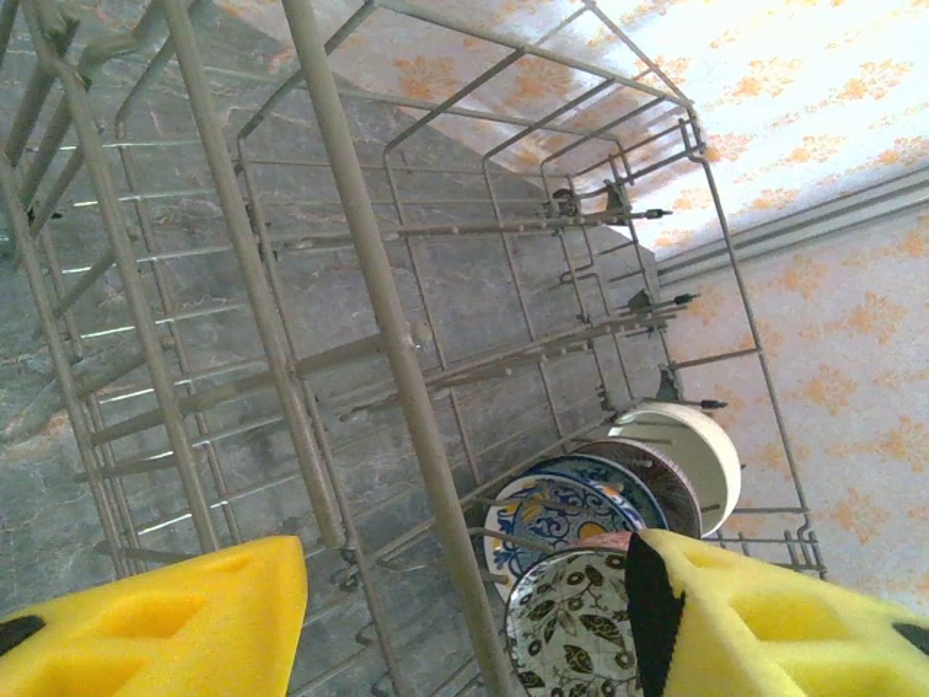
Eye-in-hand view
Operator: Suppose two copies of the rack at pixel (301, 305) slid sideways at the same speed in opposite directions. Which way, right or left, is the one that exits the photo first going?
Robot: left
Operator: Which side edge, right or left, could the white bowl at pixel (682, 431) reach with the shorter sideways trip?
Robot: right
